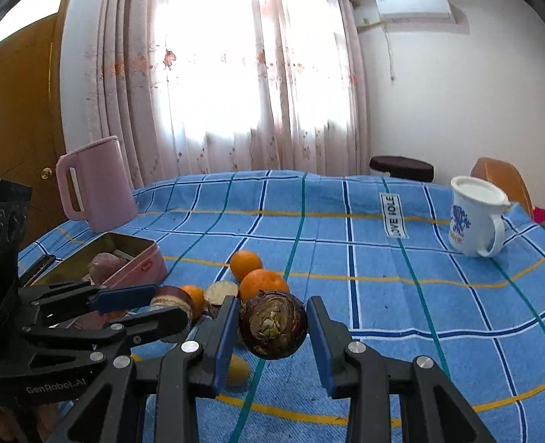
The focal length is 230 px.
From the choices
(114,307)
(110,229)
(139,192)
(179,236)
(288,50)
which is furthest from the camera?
(288,50)

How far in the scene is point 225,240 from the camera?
1.148 ft

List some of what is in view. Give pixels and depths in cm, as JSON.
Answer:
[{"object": "blue checked tabletop", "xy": [401, 296], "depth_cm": 20.3}, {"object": "small yellow fruit", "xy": [237, 369], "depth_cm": 13.5}, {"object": "dark round fruit", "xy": [272, 329], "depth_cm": 10.3}, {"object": "pink pitcher", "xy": [95, 183], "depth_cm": 41.8}]

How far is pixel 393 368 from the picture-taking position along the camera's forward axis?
62 mm

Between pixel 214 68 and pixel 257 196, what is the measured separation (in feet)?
3.616

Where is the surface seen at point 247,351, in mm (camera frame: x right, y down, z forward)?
(-20, 107, 171)

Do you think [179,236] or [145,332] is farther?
[179,236]

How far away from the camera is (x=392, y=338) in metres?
0.159

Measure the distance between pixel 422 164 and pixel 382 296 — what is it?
202.5 cm

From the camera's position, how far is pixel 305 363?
155 mm

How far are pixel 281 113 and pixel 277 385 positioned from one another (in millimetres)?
1585

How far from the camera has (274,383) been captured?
0.462 feet

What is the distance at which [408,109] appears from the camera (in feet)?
6.176

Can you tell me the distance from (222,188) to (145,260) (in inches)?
10.27

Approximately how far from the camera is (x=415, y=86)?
5.667 ft

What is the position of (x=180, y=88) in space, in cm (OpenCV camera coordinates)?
(-46.9, -70.0, 100.4)

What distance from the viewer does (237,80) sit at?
4.001 ft

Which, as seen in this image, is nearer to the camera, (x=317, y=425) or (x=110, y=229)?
(x=317, y=425)
